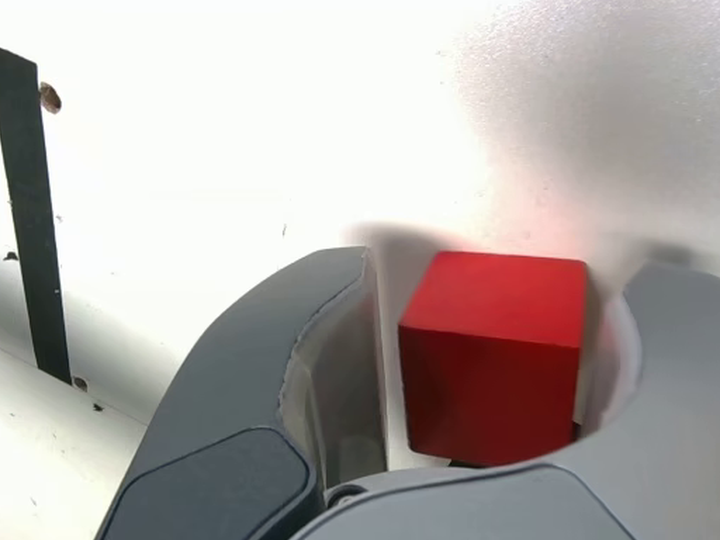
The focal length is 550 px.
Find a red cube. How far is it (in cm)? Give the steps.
Pixel: (490, 331)
Endpoints: (400, 354), (579, 365)
Size in the image = √((579 − 400)² + (365 − 354)²) = 179 px
Physical size ≈ 3.8 cm
Depth = focal length × physical size ÷ size in the image = 550 × 3.8 ÷ 179 = 11.7 cm
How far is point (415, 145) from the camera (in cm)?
14.3
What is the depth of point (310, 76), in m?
0.14
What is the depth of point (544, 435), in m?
0.12
